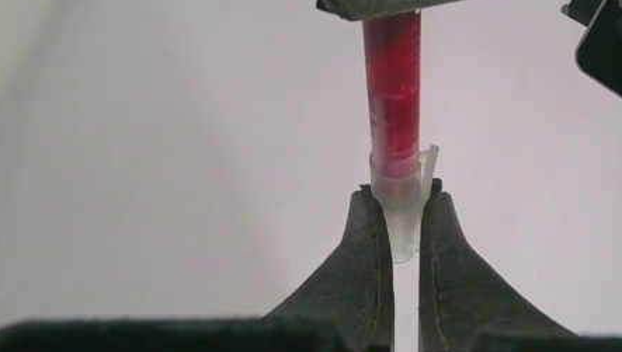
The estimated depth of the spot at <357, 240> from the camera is 103 millimetres.
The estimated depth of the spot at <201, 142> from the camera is 825 millimetres.
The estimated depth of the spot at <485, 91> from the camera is 814 millimetres.
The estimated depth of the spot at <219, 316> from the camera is 871 millimetres.
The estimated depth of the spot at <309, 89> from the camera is 819 millimetres.
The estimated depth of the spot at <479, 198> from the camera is 840 millimetres.
